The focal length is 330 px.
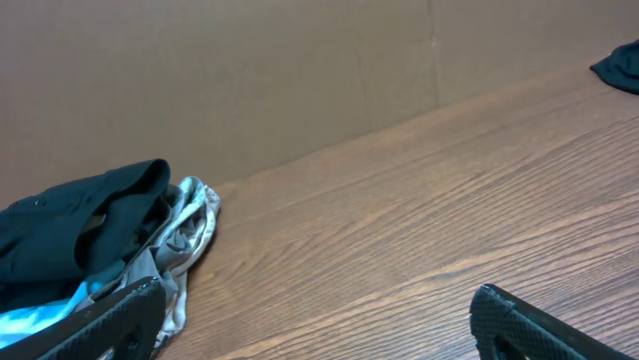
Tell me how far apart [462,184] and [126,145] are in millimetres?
525

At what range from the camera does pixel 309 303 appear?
0.317 m

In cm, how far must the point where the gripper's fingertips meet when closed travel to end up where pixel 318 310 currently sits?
22.9

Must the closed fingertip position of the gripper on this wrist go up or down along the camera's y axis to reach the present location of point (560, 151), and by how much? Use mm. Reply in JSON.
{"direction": "up", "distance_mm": 72}

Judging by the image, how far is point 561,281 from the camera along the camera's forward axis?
0.876 ft

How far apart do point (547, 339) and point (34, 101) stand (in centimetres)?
63.7

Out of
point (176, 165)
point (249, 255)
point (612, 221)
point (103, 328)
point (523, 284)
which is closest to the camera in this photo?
point (103, 328)

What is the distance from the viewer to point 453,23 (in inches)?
23.11

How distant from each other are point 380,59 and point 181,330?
1.686ft

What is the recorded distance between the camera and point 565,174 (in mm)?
381

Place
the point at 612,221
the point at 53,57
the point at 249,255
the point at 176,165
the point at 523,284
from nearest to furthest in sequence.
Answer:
the point at 523,284, the point at 612,221, the point at 249,255, the point at 53,57, the point at 176,165

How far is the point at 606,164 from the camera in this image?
1.237 feet

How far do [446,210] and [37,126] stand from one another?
0.602m

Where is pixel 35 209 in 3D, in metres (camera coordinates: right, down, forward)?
(-0.324, 0.033, 0.364)

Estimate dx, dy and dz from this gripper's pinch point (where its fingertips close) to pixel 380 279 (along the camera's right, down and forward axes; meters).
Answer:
(0.060, 0.063, 0.224)

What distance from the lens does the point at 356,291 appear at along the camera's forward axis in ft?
1.031

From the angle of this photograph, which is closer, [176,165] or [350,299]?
[350,299]

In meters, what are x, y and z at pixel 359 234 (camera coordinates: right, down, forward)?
(0.046, 0.064, 0.386)

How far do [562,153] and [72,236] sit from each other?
55.5 cm

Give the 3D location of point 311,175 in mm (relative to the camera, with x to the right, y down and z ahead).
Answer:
(-17, -9, 552)

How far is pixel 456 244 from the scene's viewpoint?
33.2cm

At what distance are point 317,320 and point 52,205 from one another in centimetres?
33.1

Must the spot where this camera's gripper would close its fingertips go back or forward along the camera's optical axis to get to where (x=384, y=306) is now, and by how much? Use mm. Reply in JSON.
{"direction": "forward", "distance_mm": 197}

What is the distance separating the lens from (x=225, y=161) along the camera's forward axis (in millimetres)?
596

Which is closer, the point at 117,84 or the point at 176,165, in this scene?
the point at 117,84

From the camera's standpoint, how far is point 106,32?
0.455 metres
